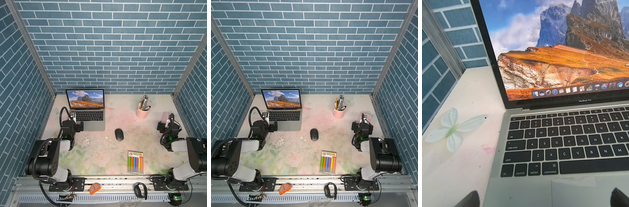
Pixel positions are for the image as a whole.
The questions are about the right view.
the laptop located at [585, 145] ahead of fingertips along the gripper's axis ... 91 millimeters
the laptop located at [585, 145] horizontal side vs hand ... Right
